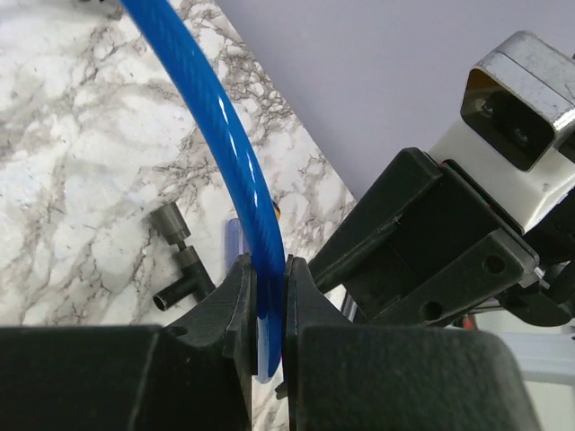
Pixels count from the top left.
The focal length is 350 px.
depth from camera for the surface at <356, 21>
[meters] about 0.518 m
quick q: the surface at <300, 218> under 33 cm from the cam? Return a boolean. false
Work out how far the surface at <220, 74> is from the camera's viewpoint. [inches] about 20.1 in
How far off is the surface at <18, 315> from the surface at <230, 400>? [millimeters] about 295 mm
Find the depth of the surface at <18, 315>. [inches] about 10.8 in
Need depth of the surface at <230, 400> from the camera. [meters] about 0.064 m
